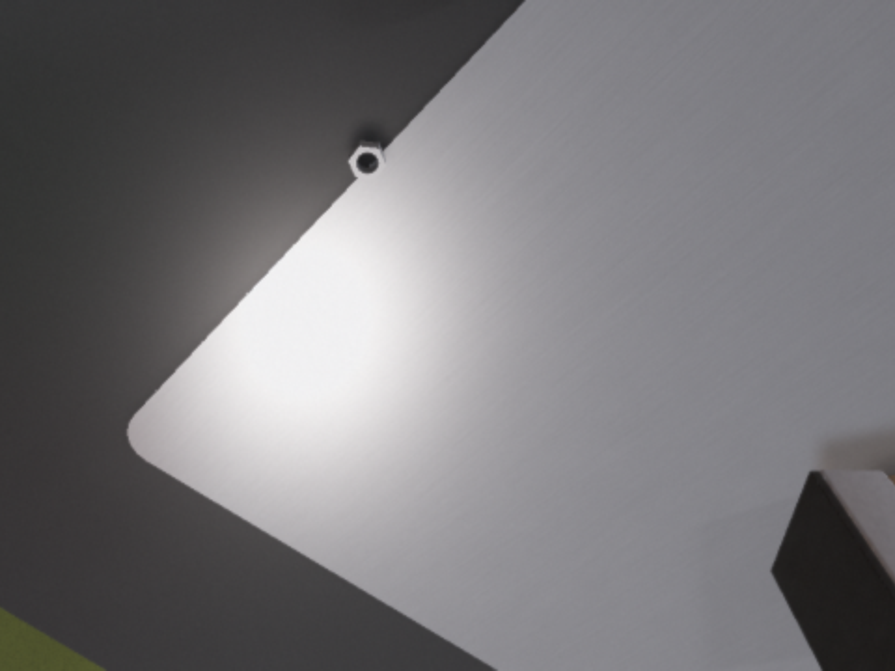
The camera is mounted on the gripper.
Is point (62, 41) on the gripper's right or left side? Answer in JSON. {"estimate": "left"}
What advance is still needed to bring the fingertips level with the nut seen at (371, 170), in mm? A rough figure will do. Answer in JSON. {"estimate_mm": 176}
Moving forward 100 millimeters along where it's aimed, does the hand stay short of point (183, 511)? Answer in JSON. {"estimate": true}
